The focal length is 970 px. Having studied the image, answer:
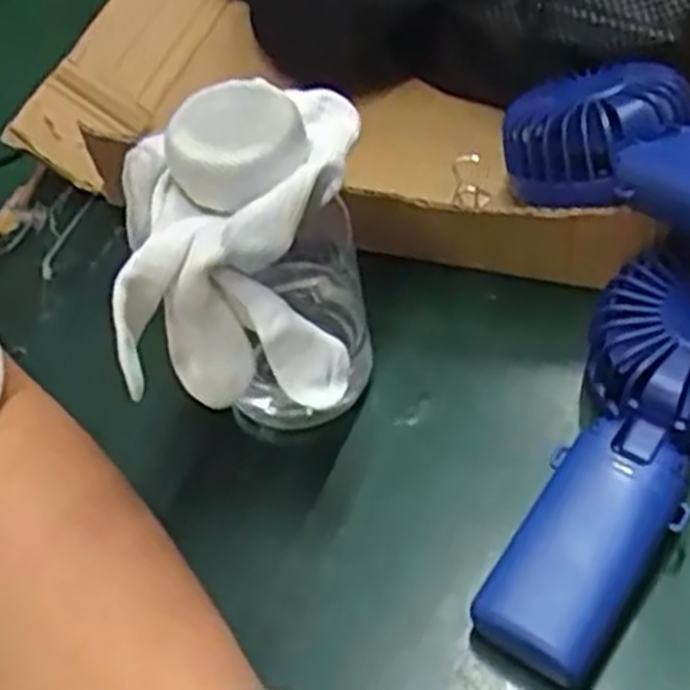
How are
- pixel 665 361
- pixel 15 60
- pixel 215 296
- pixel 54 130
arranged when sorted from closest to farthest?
pixel 215 296 → pixel 665 361 → pixel 54 130 → pixel 15 60

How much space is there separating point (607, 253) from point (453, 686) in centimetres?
18.6

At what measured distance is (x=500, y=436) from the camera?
40.2 cm

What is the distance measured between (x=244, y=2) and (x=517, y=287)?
0.249 metres

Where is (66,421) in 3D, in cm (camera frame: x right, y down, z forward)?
(-10.0, 2.7, 35.6)

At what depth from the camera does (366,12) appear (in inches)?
19.16

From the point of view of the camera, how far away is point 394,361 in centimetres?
42.2

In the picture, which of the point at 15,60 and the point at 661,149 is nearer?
the point at 661,149

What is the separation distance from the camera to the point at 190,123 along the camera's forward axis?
305mm

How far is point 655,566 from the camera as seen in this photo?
1.144ft

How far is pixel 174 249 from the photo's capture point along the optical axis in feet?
0.998

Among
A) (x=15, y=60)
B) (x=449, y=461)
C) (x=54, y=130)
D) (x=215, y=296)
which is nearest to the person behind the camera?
(x=215, y=296)

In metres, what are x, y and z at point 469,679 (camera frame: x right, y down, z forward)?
(0.044, 0.117, 0.342)

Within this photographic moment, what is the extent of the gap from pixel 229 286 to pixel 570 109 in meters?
0.175

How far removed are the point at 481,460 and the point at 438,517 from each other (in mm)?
33

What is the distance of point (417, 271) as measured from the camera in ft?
1.467

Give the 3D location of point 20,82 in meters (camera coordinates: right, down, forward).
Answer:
(-0.620, -0.504, 1.869)

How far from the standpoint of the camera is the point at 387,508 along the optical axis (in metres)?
0.384

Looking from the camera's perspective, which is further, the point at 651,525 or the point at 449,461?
the point at 449,461

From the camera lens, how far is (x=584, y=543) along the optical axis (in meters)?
0.334

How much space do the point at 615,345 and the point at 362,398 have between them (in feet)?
0.360

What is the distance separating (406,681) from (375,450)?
0.094 m

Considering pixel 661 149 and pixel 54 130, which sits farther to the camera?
pixel 54 130
